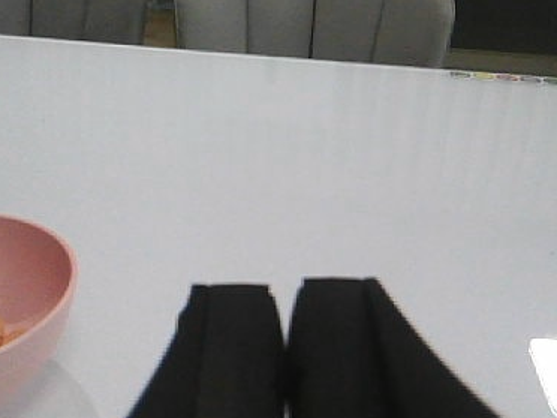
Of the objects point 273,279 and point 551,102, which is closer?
point 273,279

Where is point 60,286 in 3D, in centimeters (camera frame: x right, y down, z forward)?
(-10.9, 3.9, 37.4)

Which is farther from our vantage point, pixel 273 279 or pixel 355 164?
pixel 355 164

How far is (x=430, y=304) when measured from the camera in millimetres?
460

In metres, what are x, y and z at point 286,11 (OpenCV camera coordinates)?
(0.015, -0.351, 1.284)

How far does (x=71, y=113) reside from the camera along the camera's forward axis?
693mm

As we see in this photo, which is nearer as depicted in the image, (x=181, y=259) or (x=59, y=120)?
(x=181, y=259)

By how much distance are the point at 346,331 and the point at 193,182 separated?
19.26 inches

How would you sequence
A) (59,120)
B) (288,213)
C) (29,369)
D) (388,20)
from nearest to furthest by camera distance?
(29,369) < (288,213) < (59,120) < (388,20)

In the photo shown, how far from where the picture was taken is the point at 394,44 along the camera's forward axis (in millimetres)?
1231

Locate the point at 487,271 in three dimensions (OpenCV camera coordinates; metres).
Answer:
(0.138, 0.041, 0.498)

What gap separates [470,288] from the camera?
480mm

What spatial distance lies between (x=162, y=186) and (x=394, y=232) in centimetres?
18.1

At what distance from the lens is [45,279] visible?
0.39m

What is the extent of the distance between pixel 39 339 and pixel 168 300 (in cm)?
12.7

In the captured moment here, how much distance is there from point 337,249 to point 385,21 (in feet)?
2.69

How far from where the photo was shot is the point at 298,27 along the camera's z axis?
1.30 m

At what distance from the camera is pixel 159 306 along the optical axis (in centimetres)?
43.8

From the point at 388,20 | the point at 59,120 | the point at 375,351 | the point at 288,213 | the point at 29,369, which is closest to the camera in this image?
the point at 375,351

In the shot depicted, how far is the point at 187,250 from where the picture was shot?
494 mm

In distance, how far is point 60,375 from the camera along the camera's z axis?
381 mm

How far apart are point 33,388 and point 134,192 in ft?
0.70

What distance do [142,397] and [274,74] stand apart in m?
0.78
